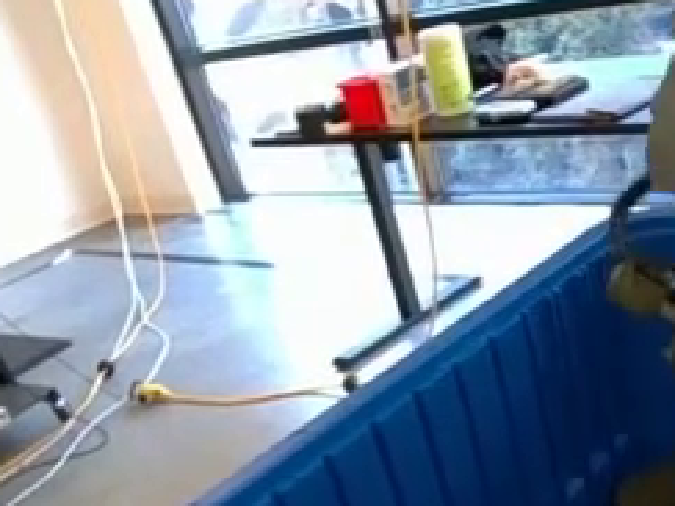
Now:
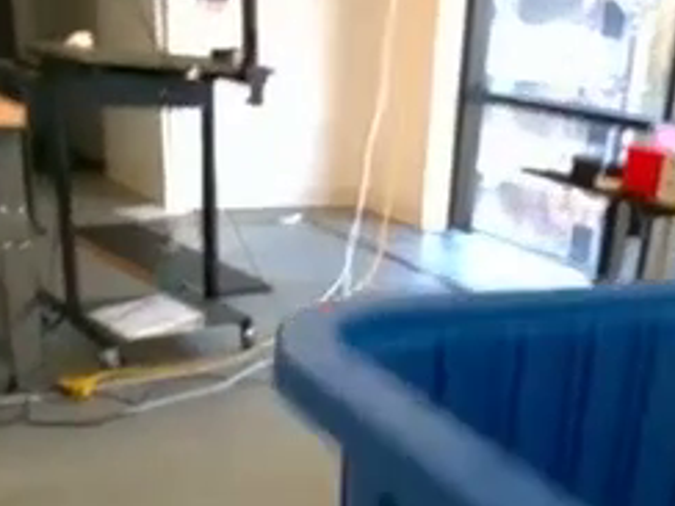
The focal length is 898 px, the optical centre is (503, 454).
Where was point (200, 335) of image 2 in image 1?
[11, 427]
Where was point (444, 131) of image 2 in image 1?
[175, 106]
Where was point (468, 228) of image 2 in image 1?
[244, 195]
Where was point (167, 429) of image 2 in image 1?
out of view
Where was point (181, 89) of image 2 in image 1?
out of view
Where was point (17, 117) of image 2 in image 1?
out of view
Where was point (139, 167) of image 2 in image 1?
out of view
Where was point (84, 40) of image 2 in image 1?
out of view
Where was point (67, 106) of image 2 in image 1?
out of view
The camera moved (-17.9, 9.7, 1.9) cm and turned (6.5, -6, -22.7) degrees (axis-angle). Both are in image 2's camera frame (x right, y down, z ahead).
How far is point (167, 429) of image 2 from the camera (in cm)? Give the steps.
Same point in image 1: out of view, so can't triangulate
Depth ≈ 261.0 cm
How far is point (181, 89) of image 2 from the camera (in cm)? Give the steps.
Same point in image 1: out of view, so can't triangulate
Depth ≈ 282.4 cm
